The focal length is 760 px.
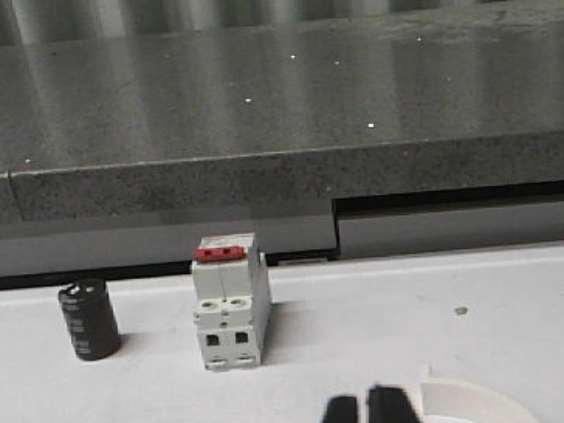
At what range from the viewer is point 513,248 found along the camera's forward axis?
0.575 meters

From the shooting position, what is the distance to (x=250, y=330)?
1.532 feet

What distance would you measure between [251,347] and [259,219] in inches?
5.67

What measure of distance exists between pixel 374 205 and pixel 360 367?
0.558 feet

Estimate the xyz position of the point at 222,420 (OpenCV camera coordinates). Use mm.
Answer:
(-33, 118, 433)

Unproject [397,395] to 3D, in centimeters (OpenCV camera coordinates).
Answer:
(1.7, 2.7, 11.1)

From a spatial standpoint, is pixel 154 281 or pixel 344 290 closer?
pixel 344 290

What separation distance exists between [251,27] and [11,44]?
1.164 feet

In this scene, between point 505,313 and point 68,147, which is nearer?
point 505,313

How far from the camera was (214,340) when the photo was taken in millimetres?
472

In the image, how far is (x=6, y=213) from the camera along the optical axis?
0.594 m

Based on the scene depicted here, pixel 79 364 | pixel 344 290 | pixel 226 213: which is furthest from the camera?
pixel 226 213

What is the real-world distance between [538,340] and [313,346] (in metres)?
0.142

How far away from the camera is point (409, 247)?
1.945 feet

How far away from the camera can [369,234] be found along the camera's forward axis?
0.592 meters

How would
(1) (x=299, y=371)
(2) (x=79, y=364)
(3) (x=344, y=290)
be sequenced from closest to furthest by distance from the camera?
(1) (x=299, y=371) < (2) (x=79, y=364) < (3) (x=344, y=290)

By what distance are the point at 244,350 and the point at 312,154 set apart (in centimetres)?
15.9

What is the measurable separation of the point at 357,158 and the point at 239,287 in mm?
143

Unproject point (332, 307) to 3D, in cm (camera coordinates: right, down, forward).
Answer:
(3.5, 6.8, 53.3)

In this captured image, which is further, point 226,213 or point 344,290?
point 226,213

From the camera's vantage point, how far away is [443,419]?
0.405m

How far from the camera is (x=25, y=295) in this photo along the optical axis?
0.618 meters

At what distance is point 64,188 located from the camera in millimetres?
581
